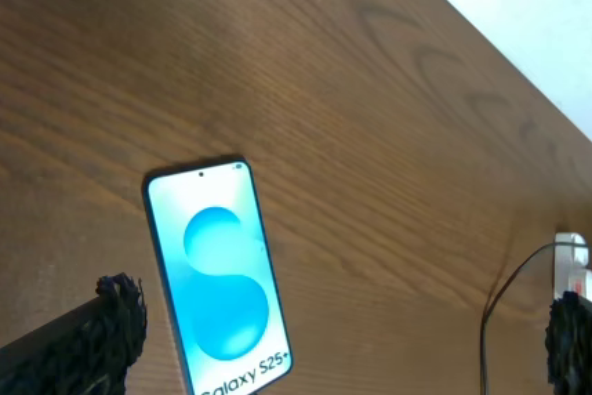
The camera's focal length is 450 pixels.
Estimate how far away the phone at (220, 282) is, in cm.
30.6
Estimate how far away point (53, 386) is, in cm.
7.3
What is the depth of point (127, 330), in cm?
9.7
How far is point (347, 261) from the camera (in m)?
0.383
